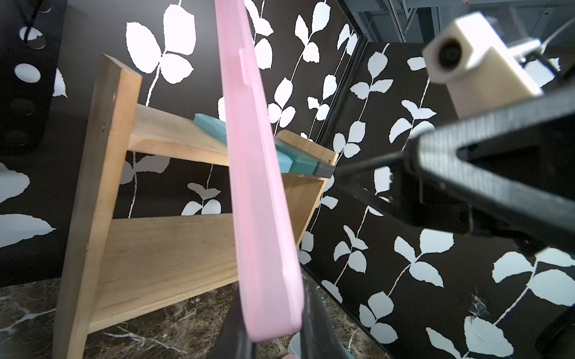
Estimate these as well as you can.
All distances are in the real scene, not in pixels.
**How far would I have to move to get from pixel (365, 297) to pixel (119, 124) in a straight line? A rough figure will do.**
90 centimeters

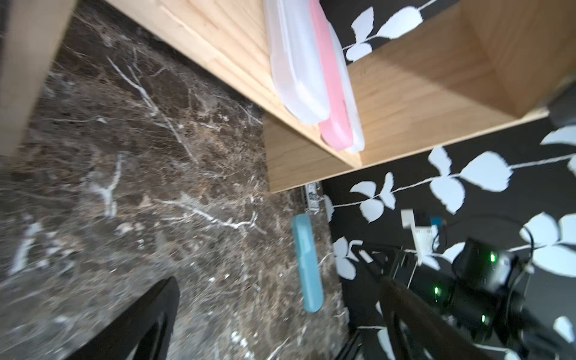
**How far would I have to move to get from pixel (283, 217) to pixel (157, 263) in a straight line? A rough figure will do.**
29 centimeters

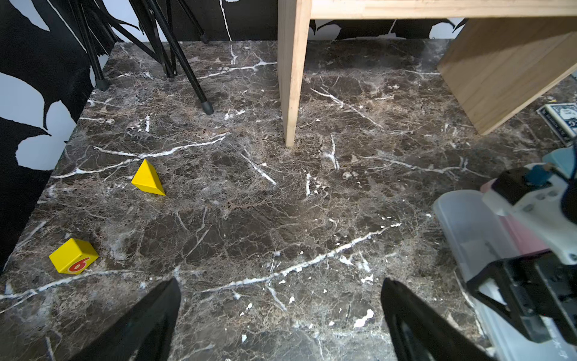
**How far would I have to move to get from pixel (350, 150) to pixel (386, 219) in a straight line? A rough figure will do.**
13 centimeters

